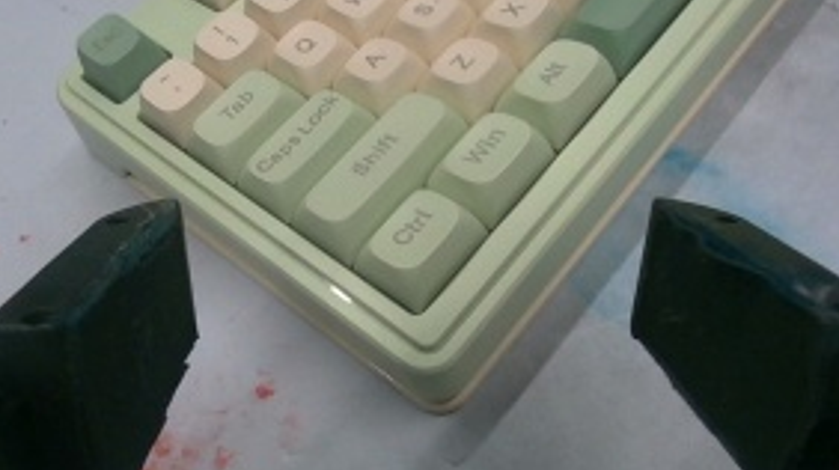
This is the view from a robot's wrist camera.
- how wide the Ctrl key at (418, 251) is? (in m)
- 0.022 m.
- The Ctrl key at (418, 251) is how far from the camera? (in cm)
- 12.5 cm.
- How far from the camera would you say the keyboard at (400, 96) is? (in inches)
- 5.9 in.
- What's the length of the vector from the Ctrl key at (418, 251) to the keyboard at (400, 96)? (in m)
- 0.044 m.
